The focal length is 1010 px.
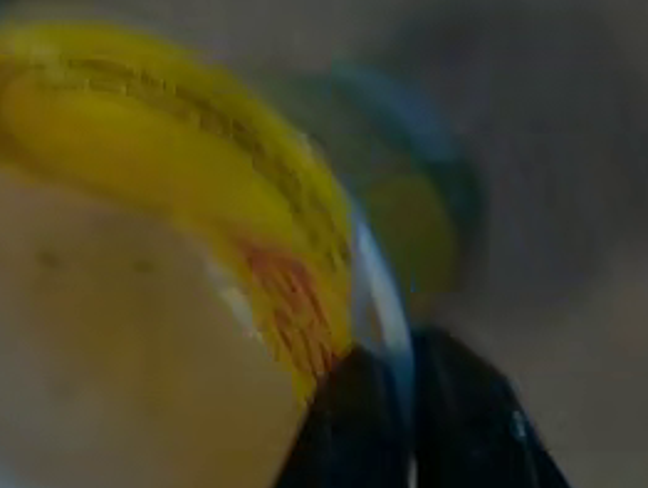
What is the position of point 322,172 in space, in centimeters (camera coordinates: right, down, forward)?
(0.0, -0.7, 10.5)

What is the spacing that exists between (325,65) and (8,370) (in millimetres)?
170

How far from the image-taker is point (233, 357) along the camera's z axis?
163mm

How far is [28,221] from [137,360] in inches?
1.11

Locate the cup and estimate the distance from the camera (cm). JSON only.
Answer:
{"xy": [60, 352], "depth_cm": 15.5}

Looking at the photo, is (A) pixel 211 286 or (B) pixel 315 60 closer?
(A) pixel 211 286

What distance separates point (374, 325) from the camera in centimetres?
10.1

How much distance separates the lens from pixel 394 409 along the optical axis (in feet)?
0.29

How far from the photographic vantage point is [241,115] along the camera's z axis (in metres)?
0.11

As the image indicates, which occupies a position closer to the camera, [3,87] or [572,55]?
[3,87]

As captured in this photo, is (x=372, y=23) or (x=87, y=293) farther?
(x=372, y=23)

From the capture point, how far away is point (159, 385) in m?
0.16

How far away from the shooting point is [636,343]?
0.25 metres

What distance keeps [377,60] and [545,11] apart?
0.05 metres

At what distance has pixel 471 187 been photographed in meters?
0.27

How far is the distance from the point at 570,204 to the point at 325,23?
9.3 cm

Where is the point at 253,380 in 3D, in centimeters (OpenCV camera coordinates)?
(-1.1, 2.2, 16.2)

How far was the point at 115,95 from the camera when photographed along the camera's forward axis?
11.8 centimetres
